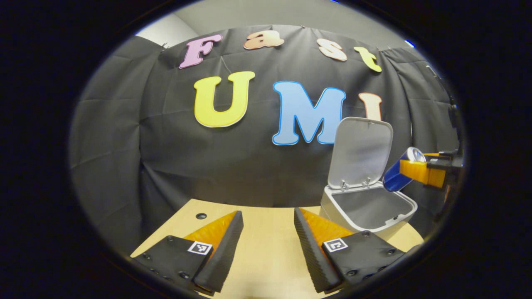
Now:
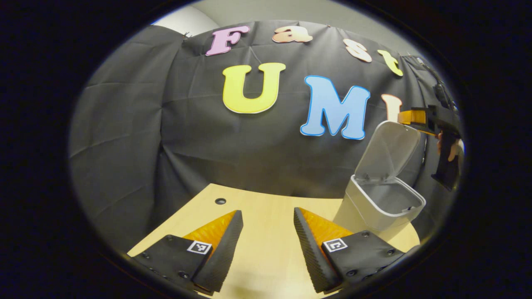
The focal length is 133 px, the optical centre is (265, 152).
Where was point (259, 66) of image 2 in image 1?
[229, 76]
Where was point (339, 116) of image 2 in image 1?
[313, 122]
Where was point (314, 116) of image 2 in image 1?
[286, 123]
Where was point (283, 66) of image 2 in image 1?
[252, 74]
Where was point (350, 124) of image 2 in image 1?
[325, 129]
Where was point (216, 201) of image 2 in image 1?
[197, 216]
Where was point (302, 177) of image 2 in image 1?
[280, 187]
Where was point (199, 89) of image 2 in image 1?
[172, 104]
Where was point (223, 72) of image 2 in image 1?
[194, 85]
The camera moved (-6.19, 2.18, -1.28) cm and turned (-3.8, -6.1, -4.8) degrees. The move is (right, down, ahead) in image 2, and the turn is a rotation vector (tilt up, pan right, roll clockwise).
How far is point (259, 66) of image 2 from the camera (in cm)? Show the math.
Match in image 1: (229, 76)
Lens distortion: too large to triangulate
Estimated depth ~ 60.1 cm
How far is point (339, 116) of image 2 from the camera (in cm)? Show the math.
Match in image 1: (313, 122)
Lens distortion: too large to triangulate
Estimated depth ~ 58.6 cm
